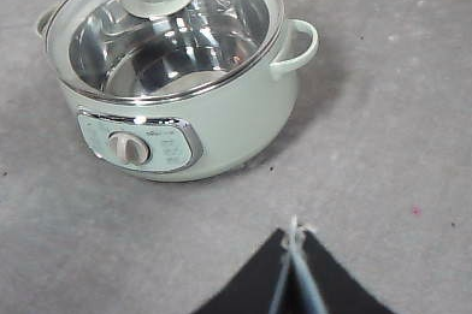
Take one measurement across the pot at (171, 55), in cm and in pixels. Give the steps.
Actual span ≈ 21.7 cm
Edges: (74, 111), (284, 19)
Span in pixels = √((284 − 74)² + (111 − 19)²) = 229 px
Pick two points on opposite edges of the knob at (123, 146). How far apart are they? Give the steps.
Actual span ≈ 3.9 cm
Edges: (108, 138), (147, 158)
Span in pixels = √((147 − 108)² + (158 − 138)²) = 44 px
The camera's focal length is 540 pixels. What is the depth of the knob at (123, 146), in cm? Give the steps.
Depth = focal length × actual span / span in pixels = 540 × 3.9 / 44 = 47.9 cm
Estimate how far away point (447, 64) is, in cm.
65.7
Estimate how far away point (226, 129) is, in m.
0.513
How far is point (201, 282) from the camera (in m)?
0.502
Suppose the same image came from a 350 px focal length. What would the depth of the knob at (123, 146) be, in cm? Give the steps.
Depth = focal length × actual span / span in pixels = 350 × 3.9 / 44 = 31.0 cm
